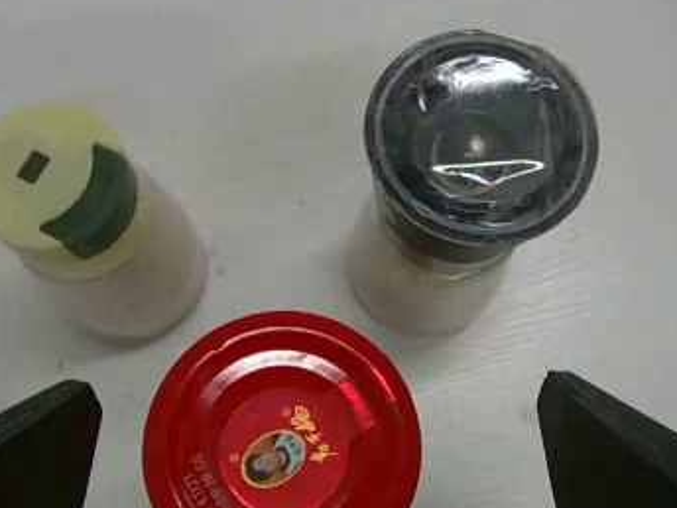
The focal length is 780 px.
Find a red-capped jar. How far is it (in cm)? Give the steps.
Location: (284, 434)
Opposite edges: (144, 452), (420, 452)
Size in pixels = 420 - 144 = 276 px
Physical size ≈ 6.4 cm
Depth = focal length · physical size / size in pixels = 780 · 6.4 / 276 = 18.1 cm
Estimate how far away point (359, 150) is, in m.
0.345
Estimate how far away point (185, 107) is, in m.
0.347
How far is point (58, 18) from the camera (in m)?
0.356
